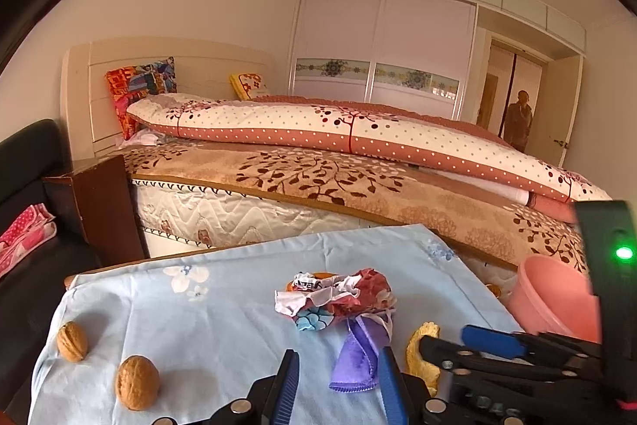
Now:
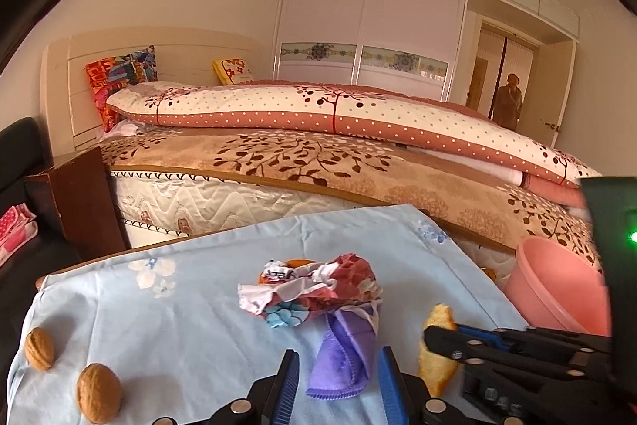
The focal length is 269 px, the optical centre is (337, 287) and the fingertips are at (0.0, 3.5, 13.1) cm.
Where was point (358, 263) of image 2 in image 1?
[376, 277]
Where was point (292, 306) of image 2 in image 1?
[320, 311]
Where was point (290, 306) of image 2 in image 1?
[318, 311]
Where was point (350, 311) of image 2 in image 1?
[368, 318]
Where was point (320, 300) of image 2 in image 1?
[343, 308]
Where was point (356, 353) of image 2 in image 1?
[374, 353]
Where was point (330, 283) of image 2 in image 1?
[354, 292]
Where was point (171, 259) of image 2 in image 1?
[205, 267]
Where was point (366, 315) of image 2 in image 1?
[382, 322]
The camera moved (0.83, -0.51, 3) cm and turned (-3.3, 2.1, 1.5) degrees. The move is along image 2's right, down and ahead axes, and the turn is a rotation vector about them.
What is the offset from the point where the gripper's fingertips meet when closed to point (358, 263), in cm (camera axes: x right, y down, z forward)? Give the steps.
Same point in image 1: (376, 277)
Lens distortion: small
Without the rotation = (376, 277) rotated by (3.3, -2.1, -1.5) degrees = (366, 261)
Parallax in x = 366 - 358 = 8 px, too small to triangulate
Depth by eye ≈ 17.6 cm
Right of the camera = (x - centre x) × depth / focal length = (358 - 337) × 17.6 / 269 = 1.4 cm
Down from the camera = (y - centre y) × depth / focal length = (263 - 287) × 17.6 / 269 = -1.6 cm
Offset = (right, down, depth) - fingertips = (1.4, -1.6, 17.6) - (0.0, 3.5, 13.1) = (1.4, -5.1, 4.5) cm
Between the fingers? no
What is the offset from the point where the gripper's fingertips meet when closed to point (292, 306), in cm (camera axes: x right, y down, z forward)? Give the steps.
Same point in image 1: (320, 311)
Lens distortion: small
Without the rotation = (320, 311) rotated by (3.3, -2.1, -1.5) degrees = (311, 296)
Parallax in x = 311 - 292 = 19 px
Pixels from centre = 311 - 337 = -26 px
Depth = (focal length × move right - pixels from centre × move ahead) / parallax = (269 × 0.83 - (-26) × 3) / 19 = (223.27 - (-78)) / 19 = 301.27 / 19 = 15.9 cm
Right of the camera = (x - centre x) × depth / focal length = (292 - 337) × 15.9 / 269 = -2.7 cm
Down from the camera = (y - centre y) × depth / focal length = (306 - 287) × 15.9 / 269 = 1.1 cm
Offset = (right, down, depth) - fingertips = (-2.7, 1.1, 15.9) - (0.0, 3.5, 13.1) = (-2.7, -2.4, 2.8) cm
Between the fingers? no
